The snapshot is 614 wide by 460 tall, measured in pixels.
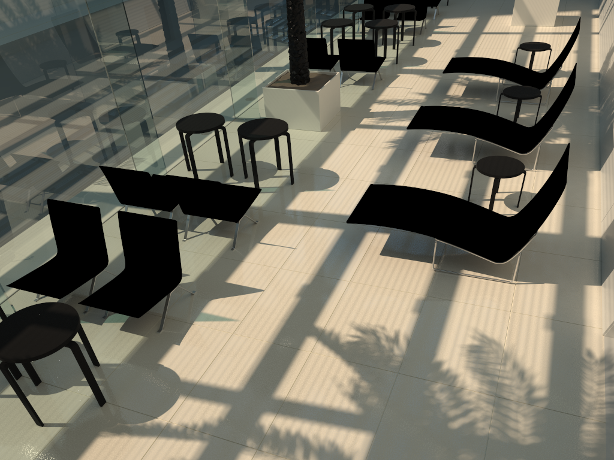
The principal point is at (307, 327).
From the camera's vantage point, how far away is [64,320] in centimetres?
418

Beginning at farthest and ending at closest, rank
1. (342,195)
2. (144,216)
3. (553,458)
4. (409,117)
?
(409,117) → (342,195) → (144,216) → (553,458)

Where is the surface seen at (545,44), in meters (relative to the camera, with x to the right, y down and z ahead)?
(4.49, -5.32, 9.84)

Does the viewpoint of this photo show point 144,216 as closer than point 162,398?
No

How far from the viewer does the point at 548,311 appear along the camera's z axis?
5.05 metres

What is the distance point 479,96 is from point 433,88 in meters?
0.93

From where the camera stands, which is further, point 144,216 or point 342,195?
point 342,195

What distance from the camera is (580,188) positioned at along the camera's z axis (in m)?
6.77

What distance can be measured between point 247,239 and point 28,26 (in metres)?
3.08

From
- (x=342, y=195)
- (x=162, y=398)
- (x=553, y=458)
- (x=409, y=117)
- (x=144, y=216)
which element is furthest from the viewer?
(x=409, y=117)

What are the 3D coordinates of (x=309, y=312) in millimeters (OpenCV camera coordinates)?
(21, -149, 5264)

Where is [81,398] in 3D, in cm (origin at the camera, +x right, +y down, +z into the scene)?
(-198, 62, 459)

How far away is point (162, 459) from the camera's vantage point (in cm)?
406

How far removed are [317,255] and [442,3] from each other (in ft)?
43.2

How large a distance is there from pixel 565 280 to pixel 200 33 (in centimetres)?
639

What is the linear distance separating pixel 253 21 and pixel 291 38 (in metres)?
1.51

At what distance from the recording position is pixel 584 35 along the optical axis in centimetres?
1195

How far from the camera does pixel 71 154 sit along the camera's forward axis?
6153 millimetres

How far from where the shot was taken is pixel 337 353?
480cm

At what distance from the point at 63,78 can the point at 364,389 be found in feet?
15.8

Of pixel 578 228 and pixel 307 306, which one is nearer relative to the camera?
pixel 307 306

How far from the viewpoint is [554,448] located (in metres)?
3.91

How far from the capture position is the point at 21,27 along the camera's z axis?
5.25 meters
